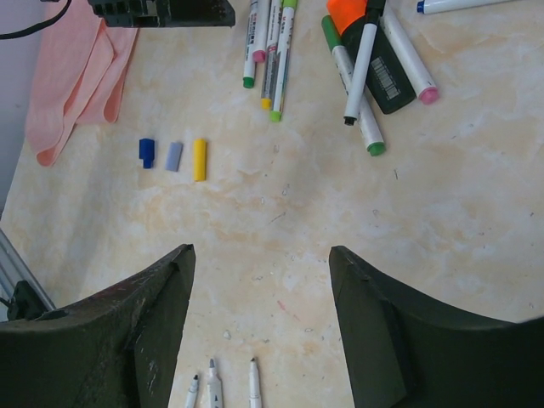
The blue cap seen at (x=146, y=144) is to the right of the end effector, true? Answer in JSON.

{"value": false}

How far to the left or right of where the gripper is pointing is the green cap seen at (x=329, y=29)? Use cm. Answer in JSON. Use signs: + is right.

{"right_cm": 5.0}

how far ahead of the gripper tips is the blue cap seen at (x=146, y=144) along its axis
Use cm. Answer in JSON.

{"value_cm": 21.4}

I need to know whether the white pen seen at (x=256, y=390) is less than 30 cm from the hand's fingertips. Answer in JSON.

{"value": true}

